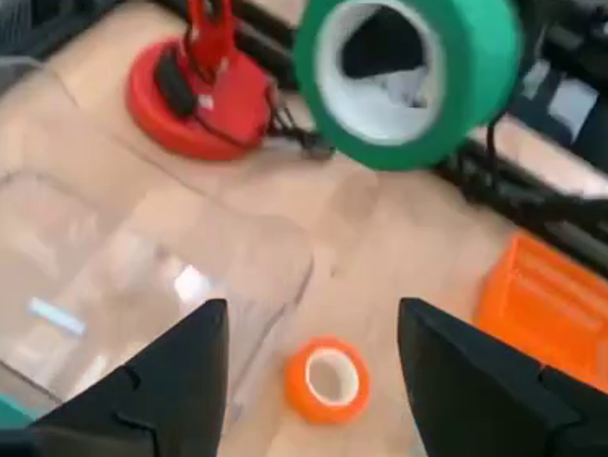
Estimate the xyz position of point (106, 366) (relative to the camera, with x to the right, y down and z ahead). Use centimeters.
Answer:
(-13.6, 9.5, 35.4)

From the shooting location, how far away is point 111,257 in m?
0.397

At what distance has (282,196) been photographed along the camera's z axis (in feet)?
1.611

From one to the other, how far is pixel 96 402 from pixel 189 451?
0.016 m

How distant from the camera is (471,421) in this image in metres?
0.078

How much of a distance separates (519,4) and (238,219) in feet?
1.004

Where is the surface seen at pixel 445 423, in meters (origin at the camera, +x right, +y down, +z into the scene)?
(0.022, 0.031, 0.087)

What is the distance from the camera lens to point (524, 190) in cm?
58.7

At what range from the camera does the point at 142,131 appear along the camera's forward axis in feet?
1.538

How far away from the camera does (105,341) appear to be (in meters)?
0.362

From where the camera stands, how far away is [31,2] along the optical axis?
1.587 feet

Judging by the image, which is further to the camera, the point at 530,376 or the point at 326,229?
the point at 326,229

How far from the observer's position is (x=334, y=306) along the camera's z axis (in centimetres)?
45.0

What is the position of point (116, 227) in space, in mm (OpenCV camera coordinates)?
(-150, -1, 412)

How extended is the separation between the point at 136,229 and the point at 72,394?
136 mm

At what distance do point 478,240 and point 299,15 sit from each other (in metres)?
0.329

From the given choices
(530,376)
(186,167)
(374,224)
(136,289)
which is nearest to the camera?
(530,376)

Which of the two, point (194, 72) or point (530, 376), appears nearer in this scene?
point (530, 376)

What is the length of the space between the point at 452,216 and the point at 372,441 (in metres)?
0.256

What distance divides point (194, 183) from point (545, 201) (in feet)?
1.205

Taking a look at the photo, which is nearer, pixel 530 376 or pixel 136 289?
pixel 530 376

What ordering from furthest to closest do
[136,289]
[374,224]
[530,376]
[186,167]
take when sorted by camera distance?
[374,224] → [186,167] → [136,289] → [530,376]

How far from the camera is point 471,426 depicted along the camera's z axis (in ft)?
0.257
